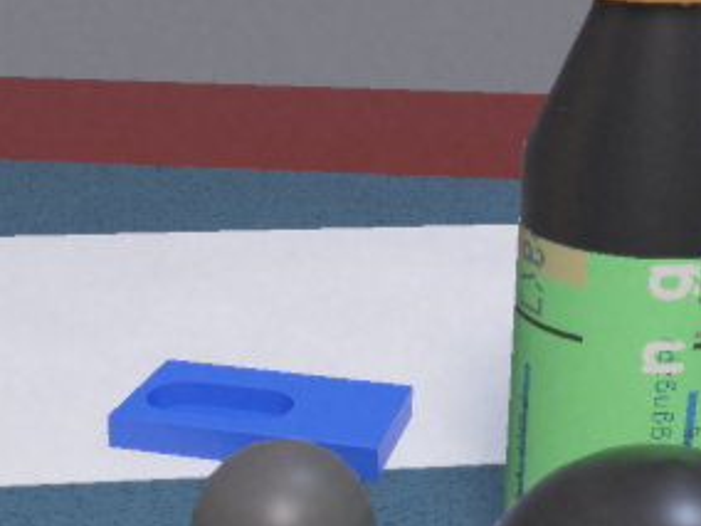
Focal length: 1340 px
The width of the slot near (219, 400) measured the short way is 2.1 centimetres.
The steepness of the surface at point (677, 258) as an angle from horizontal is 89 degrees.
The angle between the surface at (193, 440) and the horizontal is 90 degrees.
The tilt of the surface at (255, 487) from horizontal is 36 degrees.
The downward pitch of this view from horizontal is 18 degrees.
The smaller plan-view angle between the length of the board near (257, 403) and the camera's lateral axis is 15 degrees.
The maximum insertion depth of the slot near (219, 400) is 0.7 centimetres.
